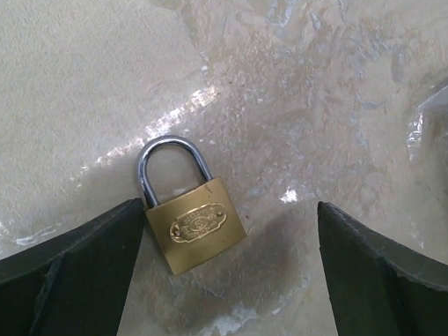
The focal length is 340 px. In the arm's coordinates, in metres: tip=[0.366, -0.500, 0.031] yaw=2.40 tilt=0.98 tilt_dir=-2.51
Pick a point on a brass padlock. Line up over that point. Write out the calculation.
Brass padlock: at (195, 226)
Going straight down, the gripper lands at: (225, 209)
Error right in the image ≈ -0.013 m
Error up in the image ≈ -0.007 m
Image right, in the arm's axes = (cos(yaw), sin(yaw)) = (cos(2.40), sin(2.40)) = (-0.737, 0.675)
Image up, in the arm's axes = (-sin(yaw), cos(yaw)) = (-0.675, -0.737)
Move = error right · image right + error up · image up = -0.013 · (-0.737, 0.675) + (-0.007) · (-0.675, -0.737) = (0.014, -0.004) m
Goal = tip + move = (0.366, -0.500) + (0.014, -0.004) = (0.380, -0.504) m
Length of the move = √(0.014² + (-0.004)²) = 0.015 m
Lined up before moving (within 0.02 m)? 0.015 < 0.02, so yes
